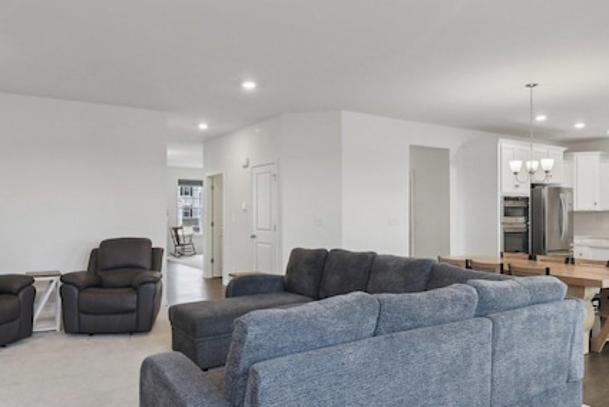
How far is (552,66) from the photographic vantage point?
4.60 metres

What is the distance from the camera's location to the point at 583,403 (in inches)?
121

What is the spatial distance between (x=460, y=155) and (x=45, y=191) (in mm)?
6323

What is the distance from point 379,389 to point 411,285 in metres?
1.80

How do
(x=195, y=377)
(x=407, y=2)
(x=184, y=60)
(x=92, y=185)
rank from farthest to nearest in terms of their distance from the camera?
(x=92, y=185)
(x=184, y=60)
(x=407, y=2)
(x=195, y=377)

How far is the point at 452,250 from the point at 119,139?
5.40 meters

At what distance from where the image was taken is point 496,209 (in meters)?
7.28

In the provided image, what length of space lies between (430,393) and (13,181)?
5314mm

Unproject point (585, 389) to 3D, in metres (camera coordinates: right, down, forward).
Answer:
(2.03, 1.35, 3.35)

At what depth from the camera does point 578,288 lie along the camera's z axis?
408cm

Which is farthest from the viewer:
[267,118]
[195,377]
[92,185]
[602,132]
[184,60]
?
[602,132]

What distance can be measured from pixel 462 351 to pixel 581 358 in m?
1.04

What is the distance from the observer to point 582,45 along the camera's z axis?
4.04m

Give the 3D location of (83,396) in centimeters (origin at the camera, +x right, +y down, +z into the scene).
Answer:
(-153, 133, 296)

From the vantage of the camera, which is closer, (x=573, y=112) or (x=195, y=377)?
(x=195, y=377)

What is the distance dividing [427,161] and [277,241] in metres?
3.26

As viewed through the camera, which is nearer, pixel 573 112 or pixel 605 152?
pixel 573 112

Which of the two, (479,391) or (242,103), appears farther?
(242,103)

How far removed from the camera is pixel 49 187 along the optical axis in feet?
17.7

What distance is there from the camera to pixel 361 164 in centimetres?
655

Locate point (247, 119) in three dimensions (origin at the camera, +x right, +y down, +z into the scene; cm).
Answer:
(-90, -128, 691)

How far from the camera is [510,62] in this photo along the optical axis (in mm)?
4462

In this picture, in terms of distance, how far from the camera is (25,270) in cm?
520
